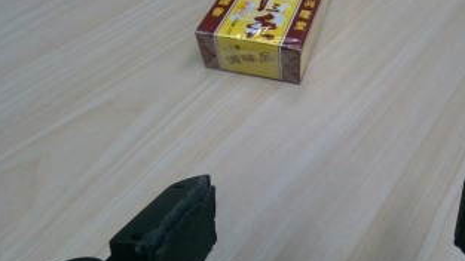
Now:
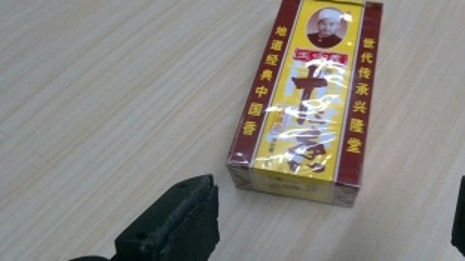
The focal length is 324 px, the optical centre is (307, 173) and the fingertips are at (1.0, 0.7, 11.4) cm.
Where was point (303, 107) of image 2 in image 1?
[264, 2]
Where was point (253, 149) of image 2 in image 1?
[218, 23]
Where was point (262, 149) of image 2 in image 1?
[225, 24]
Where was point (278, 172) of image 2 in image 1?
[236, 39]
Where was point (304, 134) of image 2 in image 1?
[261, 15]
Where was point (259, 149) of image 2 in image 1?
[223, 24]
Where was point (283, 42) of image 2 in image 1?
out of view
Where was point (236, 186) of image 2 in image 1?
[205, 63]
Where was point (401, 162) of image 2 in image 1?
[347, 58]
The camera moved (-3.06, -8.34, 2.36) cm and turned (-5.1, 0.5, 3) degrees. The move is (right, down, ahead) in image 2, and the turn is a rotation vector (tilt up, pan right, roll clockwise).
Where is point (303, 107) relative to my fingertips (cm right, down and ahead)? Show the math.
Match in image 1: (264, 2)
Lens distortion: small
Corrected for the turn = (264, 2) rotated by (5.1, -0.5, -3) degrees = (249, -34)
Shift in y = -34 − 107 = -141 px
Pixels from centre = -34 − 173 = -207 px
Depth = (focal length × move down − pixels from centre × move ahead) ÷ shift = (324 × (-8.34) − (-207) × 2.36) ÷ (-141) = (-2702.16 − (-488.52)) ÷ (-141) = -2213.64 ÷ (-141) = 15.7 cm
Right of the camera = (x − centre x) × depth ÷ focal length = (303 − 307) × 15.7 ÷ 324 = -0.2 cm
Down from the camera = (y − centre y) × depth ÷ focal length = (107 − 173) × 15.7 ÷ 324 = -3.2 cm
Offset = (right, down, depth) − fingertips = (-0.2, -3.2, 15.7) − (1.0, 0.7, 11.4) = (-1.2, -3.9, 4.3) cm
Between the fingers? no
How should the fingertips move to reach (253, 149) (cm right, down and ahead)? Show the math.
Match in image 1: (218, 23)
Lens distortion: small
Corrected for the turn = (218, 23) rotated by (5.1, -0.5, -3) degrees = (202, -9)
Shift in y = -9 − 149 = -158 px
Pixels from centre = -9 − 173 = -182 px
Depth = (focal length × move down − pixels from centre × move ahead) ÷ shift = (324 × (-8.34) − (-182) × 2.36) ÷ (-158) = (-2702.16 − (-429.52)) ÷ (-158) = -2272.64 ÷ (-158) = 14.4 cm
Right of the camera = (x − centre x) × depth ÷ focal length = (253 − 307) × 14.4 ÷ 324 = -2.4 cm
Down from the camera = (y − centre y) × depth ÷ focal length = (149 − 173) × 14.4 ÷ 324 = -1.1 cm
Offset = (right, down, depth) − fingertips = (-2.4, -1.1, 14.4) − (1.0, 0.7, 11.4) = (-3.4, -1.8, 3.0) cm
Between the fingers? no
